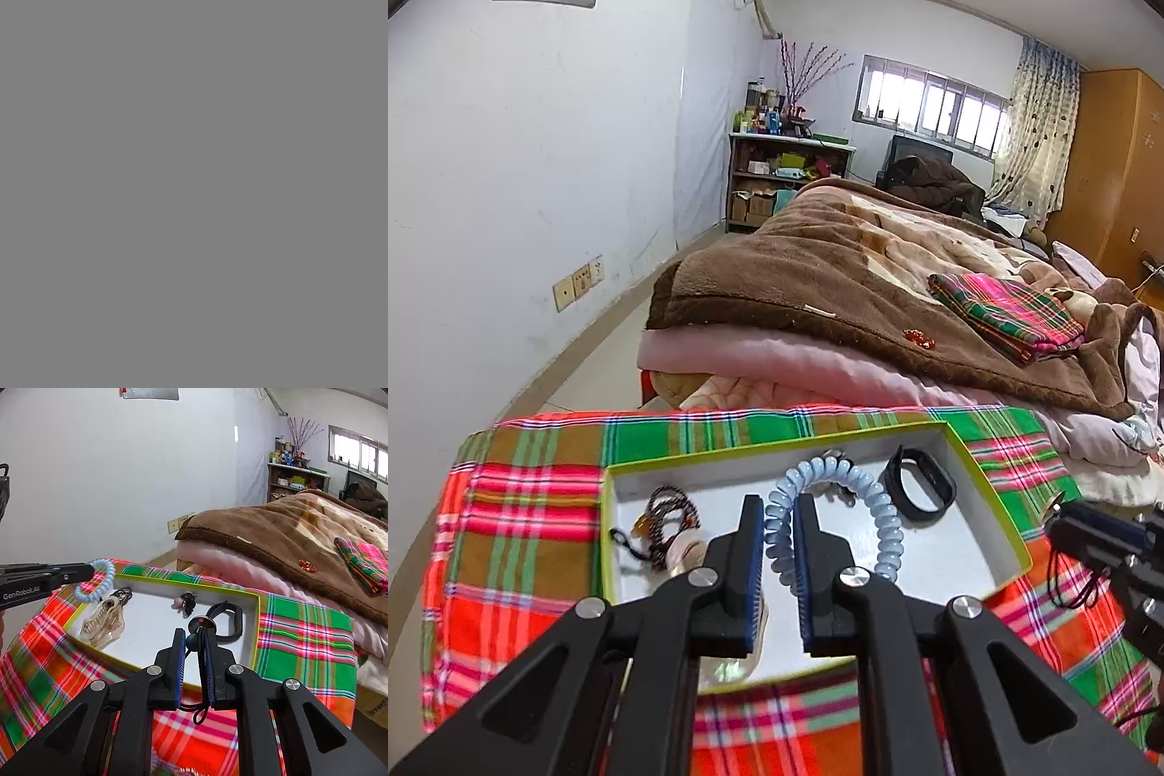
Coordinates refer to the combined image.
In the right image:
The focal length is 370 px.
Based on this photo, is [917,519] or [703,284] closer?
[917,519]

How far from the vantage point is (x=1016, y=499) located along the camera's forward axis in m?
0.277

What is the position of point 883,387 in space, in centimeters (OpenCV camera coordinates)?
(13.3, -0.1, 44.4)

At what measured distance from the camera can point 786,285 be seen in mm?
469

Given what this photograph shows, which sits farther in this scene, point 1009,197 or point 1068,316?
point 1009,197

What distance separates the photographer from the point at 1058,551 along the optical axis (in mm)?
129

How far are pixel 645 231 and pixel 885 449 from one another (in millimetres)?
1364

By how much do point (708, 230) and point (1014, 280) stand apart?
157.2 centimetres

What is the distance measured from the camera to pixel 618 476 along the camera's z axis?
0.232m

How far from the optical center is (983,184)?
1.922 metres

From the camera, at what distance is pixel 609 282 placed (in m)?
1.177

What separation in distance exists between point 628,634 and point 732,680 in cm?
12.0

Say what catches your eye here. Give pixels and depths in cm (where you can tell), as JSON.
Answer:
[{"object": "brown blanket", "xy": [812, 269], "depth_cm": 51.6}, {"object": "dark beaded bracelet", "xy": [668, 514]}, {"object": "folded plaid cloth", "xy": [1009, 316], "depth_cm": 61.5}, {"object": "light-blue spiral coil band", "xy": [887, 519]}, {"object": "black wristband", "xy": [919, 484], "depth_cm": 28.1}]

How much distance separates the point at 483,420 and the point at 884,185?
226.1cm

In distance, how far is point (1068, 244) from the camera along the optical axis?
5.391ft

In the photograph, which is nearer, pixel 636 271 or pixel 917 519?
pixel 917 519

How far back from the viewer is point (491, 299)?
2.217ft

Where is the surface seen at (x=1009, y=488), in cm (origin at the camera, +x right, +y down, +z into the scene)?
(21.9, 9.2, 28.6)
